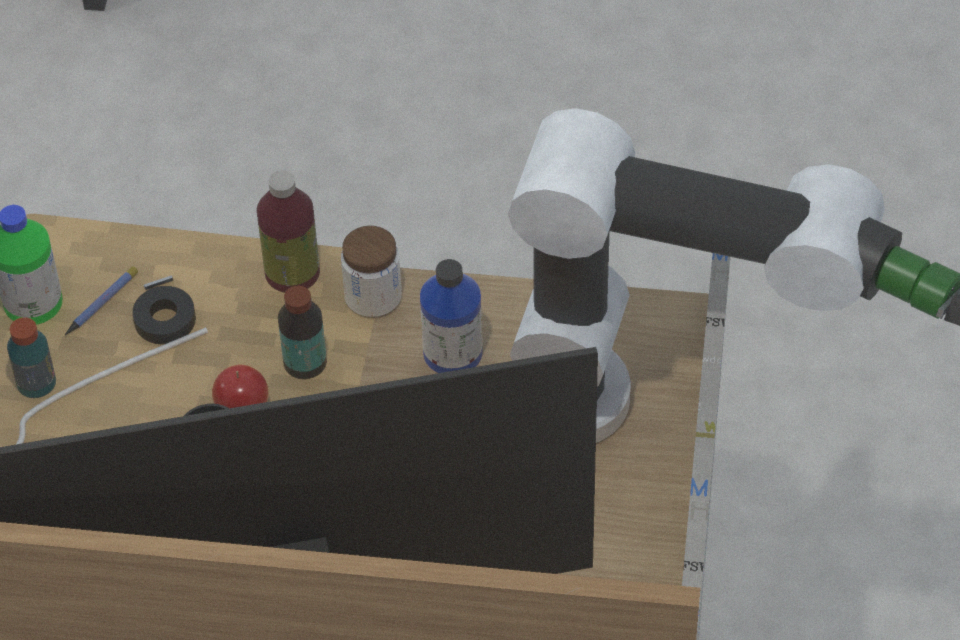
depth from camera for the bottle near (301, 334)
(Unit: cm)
310 cm

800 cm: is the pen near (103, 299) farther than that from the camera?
no

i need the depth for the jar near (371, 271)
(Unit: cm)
315 cm

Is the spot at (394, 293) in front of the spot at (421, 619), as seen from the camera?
no

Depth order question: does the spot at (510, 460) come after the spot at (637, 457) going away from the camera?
no

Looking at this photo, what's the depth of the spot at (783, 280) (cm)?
289 cm

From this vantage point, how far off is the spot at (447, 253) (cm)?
439 cm

